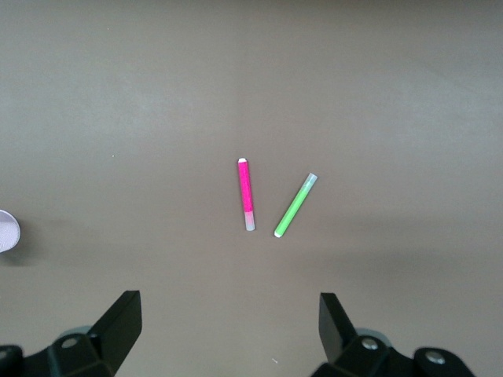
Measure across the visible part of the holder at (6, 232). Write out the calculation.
Physical size ≈ 6.6 cm
Opposite edges: (10, 214), (10, 249)
Size in the image = 249 - 214 = 35 px
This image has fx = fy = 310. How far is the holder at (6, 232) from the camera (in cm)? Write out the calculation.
Depth = focal length * physical size / size in the image = 310 * 6.6 / 35 = 58.5 cm
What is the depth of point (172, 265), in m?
0.582
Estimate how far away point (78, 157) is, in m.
0.558
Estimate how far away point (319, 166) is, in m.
0.552
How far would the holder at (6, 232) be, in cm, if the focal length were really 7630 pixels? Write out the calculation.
Depth = focal length * physical size / size in the image = 7630 * 6.6 / 35 = 1438.8 cm
